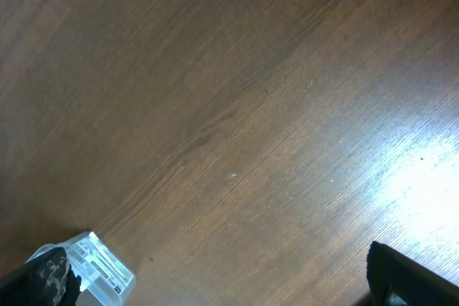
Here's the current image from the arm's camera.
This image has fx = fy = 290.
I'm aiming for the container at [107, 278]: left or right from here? left
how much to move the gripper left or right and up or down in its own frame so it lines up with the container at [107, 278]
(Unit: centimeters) 13 to the left, 23 down
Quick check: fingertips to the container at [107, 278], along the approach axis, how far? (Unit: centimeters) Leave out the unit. 21
